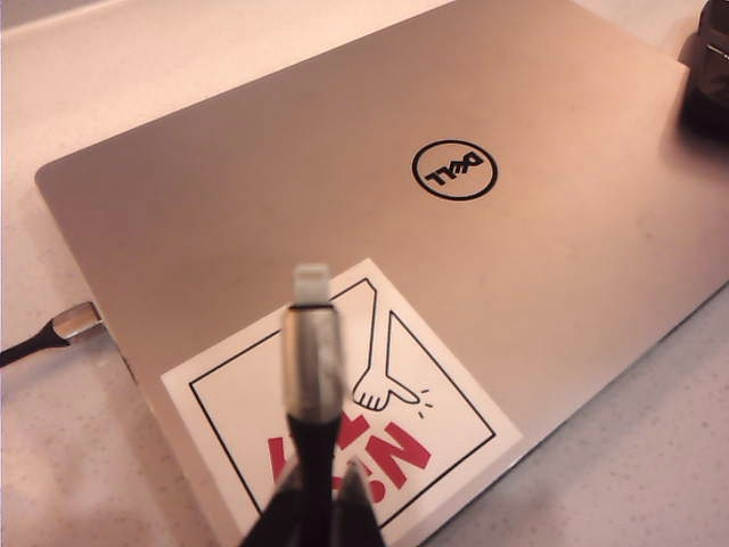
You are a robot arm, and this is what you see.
Operator: What gripper opening do I need for the round logo? Report lengths in centimetres. Leave out the unit.
Robot: 4.0
Operator: Please determine how far apart the round logo at (451, 168) and the white sticker at (424, 427) are. Report lengths in centimetres. Leave out the unit.
Robot: 12.6
